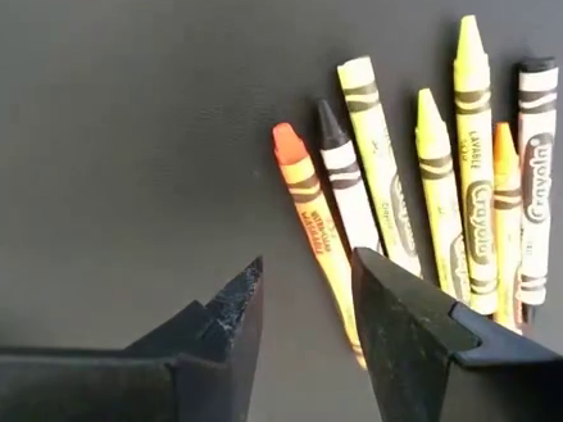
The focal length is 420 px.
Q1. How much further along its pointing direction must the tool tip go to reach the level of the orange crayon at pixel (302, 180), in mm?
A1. The orange crayon at pixel (302, 180) is 5 mm ahead.

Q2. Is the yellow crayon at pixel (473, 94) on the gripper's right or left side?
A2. For the yellow crayon at pixel (473, 94), it's right.

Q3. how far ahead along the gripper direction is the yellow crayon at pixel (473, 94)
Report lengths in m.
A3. Looks like 0.012 m.

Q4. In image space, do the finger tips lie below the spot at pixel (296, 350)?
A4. No.

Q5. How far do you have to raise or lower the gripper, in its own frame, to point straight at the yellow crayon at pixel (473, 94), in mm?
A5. For the arm to point straight at the yellow crayon at pixel (473, 94), its up/down shift in the tool frame is 44 mm up.

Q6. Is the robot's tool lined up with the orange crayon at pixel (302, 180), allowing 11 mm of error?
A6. no

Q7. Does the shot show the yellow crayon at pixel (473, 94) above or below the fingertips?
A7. The yellow crayon at pixel (473, 94) appears above the fingertips in the shot.

